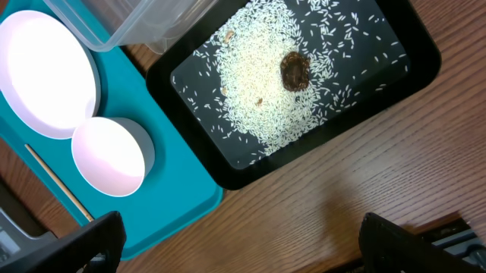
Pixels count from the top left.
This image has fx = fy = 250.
[request] gap between jaw tips and the teal tray at [179, 193]?
(a) 1043 mm (b) 575 mm (c) 317 mm (d) 1893 mm
[reply] (c)
[request] If I wanted my jaws lined up with the white bowl at [112, 145], how far would I slide sideways?
(a) left by 202 mm (b) right by 202 mm
[reply] (a)
[request] The white bowl at [112, 145] — how far ahead of the fingertips along the approach axis?
(a) 172 mm (b) 267 mm
[reply] (b)
